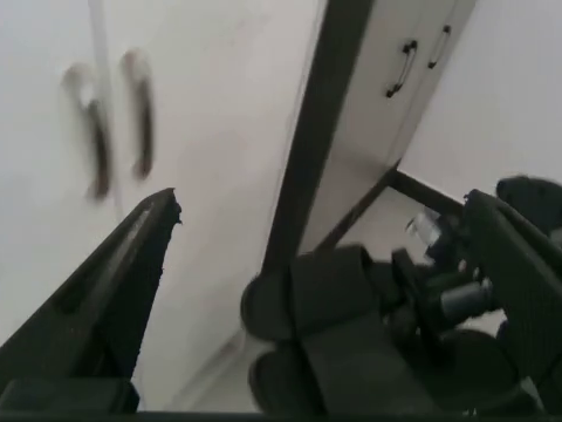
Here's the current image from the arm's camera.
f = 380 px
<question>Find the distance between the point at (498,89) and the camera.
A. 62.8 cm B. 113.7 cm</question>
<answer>B. 113.7 cm</answer>
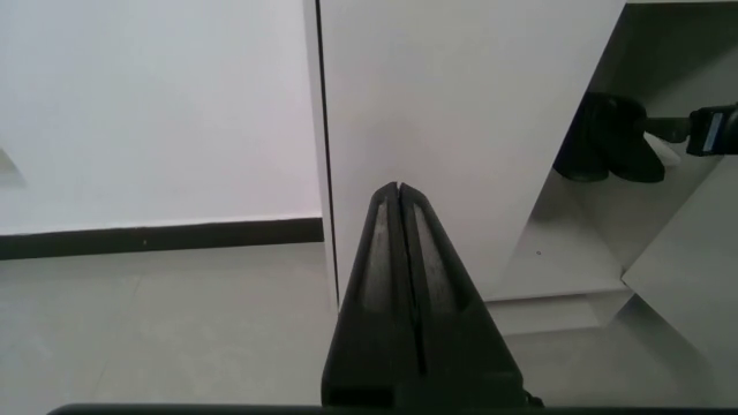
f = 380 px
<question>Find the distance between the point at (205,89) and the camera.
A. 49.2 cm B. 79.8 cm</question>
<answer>A. 49.2 cm</answer>
